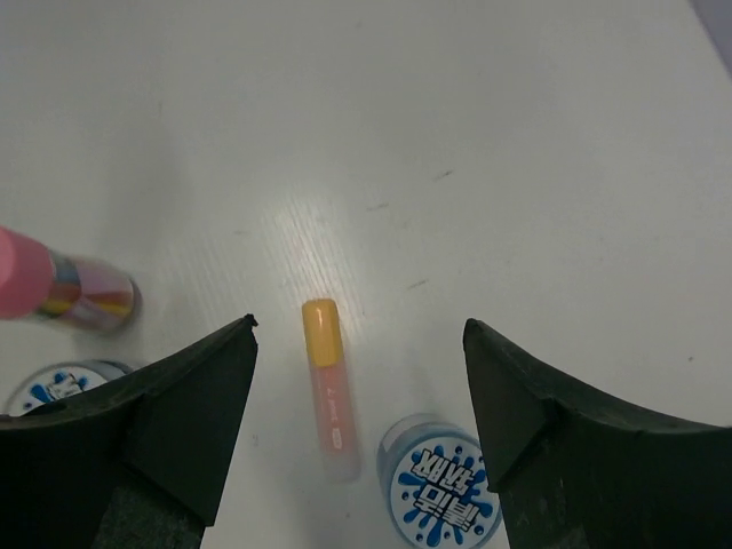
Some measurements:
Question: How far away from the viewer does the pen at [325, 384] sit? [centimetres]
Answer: About 29.2 cm

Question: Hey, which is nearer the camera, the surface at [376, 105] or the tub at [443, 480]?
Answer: The tub at [443, 480]

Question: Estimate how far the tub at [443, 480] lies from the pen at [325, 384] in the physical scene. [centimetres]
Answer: About 9.7 cm

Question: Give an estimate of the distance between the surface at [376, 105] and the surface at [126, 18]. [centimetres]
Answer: About 20.5 cm

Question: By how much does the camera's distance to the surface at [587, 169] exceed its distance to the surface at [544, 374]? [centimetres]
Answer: About 25.2 cm

